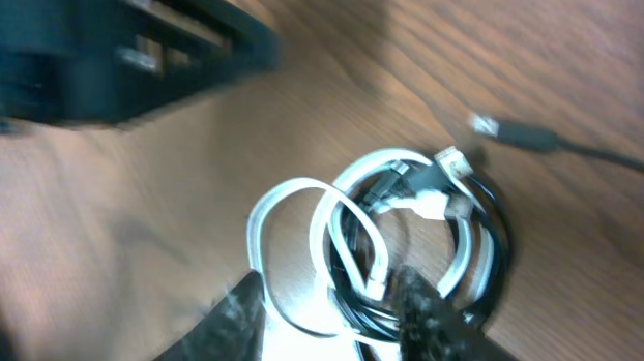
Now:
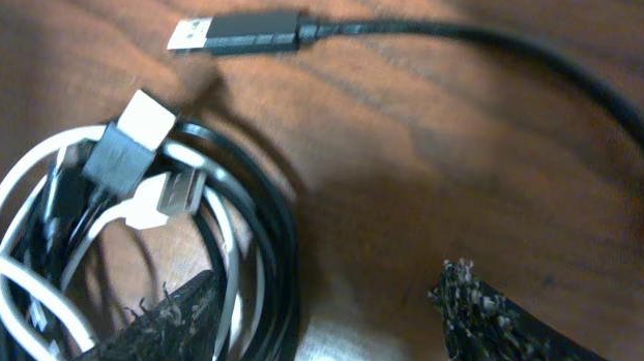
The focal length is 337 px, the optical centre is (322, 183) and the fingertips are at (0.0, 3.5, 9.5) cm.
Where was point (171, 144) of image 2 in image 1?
[456, 180]
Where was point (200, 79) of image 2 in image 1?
[471, 149]
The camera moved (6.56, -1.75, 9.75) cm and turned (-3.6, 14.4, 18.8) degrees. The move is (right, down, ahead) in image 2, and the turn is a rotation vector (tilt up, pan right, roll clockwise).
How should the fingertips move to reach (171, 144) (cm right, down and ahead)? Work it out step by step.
In image 1: (456, 180)
Lens distortion: small
With the camera's turn undone = (456, 180) rotated by (3.6, -14.4, -18.8) degrees = (356, 133)
Disparity in x = 356 - 171 = 185 px
Pixels from centre = 356 - 322 = 34 px
Depth = (focal length · move right - pixels from centre · move ahead) / disparity = (337 · 6.56 - 34 · 9.75) / 185 = (2210.72 - 331.5) / 185 = 1879.22 / 185 = 10.2 cm
Right of the camera = (x - centre x) · depth / focal length = (171 - 322) · 10.2 / 337 = -4.6 cm
Down from the camera = (y - centre y) · depth / focal length = (144 - 183) · 10.2 / 337 = -1.2 cm
From the fingertips = (right, down, depth) - fingertips = (-4.6, -1.2, 10.2) - (0.0, 3.5, 9.5) = (-4.6, -4.7, 0.7) cm
Is that point where the fingertips would close? no
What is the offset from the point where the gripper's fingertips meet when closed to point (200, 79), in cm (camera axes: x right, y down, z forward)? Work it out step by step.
In image 1: (471, 149)
Lens distortion: small
With the camera's turn undone = (471, 149) rotated by (3.6, -14.4, -18.8) degrees = (360, 100)
Disparity in x = 360 - 200 = 160 px
Pixels from centre = 360 - 322 = 38 px
Depth = (focal length · move right - pixels from centre · move ahead) / disparity = (337 · 6.56 - 38 · 9.75) / 160 = (2210.72 - 370.5) / 160 = 1840.22 / 160 = 11.5 cm
Right of the camera = (x - centre x) · depth / focal length = (200 - 322) · 11.5 / 337 = -4.2 cm
Down from the camera = (y - centre y) · depth / focal length = (79 - 183) · 11.5 / 337 = -3.5 cm
From the fingertips = (right, down, depth) - fingertips = (-4.2, -3.5, 11.5) - (0.0, 3.5, 9.5) = (-4.2, -7.0, 2.0) cm
Is that point where the fingertips would close? no
